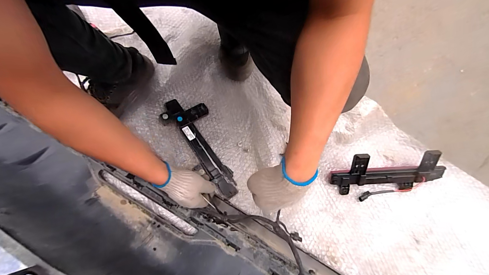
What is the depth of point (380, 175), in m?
0.520
